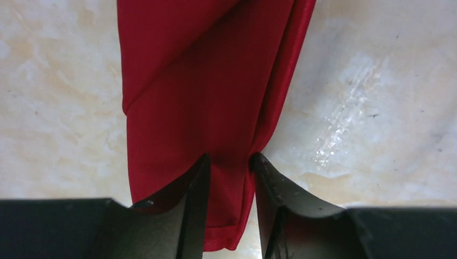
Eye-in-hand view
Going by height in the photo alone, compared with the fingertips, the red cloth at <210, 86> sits higher.
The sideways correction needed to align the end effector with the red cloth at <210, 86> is 1.2 centimeters left.
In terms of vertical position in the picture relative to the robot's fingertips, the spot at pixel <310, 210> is further down.
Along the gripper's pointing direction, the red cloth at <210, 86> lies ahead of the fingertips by 2.1 centimeters.
